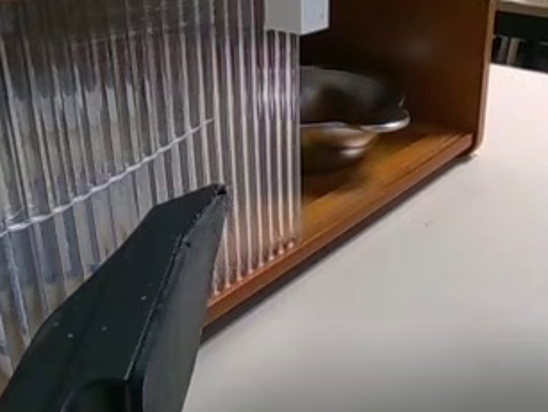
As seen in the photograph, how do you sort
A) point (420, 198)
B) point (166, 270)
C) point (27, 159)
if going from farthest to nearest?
point (420, 198)
point (27, 159)
point (166, 270)

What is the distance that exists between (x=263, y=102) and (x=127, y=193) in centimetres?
7.7

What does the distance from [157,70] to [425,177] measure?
25.2cm

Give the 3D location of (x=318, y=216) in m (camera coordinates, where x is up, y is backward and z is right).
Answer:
(-0.006, -0.384, 0.024)

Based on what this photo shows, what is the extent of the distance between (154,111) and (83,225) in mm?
49

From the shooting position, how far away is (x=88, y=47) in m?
0.243

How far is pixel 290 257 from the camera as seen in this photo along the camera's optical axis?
35.5 cm

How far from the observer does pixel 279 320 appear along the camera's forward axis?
13.23 inches

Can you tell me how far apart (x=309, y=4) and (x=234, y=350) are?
153 millimetres

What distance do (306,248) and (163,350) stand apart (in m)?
0.289

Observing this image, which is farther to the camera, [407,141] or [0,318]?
[407,141]

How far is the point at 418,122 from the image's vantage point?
51.3 cm

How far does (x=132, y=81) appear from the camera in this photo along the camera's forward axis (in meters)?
0.260

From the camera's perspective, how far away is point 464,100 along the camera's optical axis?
0.486m

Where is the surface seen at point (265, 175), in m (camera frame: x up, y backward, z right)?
(0.014, -0.330, -0.004)

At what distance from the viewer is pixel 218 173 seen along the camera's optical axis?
1.007 feet

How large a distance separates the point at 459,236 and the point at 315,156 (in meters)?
0.101

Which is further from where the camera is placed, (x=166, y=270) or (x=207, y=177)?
(x=207, y=177)

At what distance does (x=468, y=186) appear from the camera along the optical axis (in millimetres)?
459

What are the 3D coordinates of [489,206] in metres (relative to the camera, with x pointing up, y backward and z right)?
(0.000, -0.433, 0.136)

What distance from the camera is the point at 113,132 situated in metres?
0.261

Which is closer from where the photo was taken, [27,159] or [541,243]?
[27,159]

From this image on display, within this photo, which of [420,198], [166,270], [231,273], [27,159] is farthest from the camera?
[420,198]
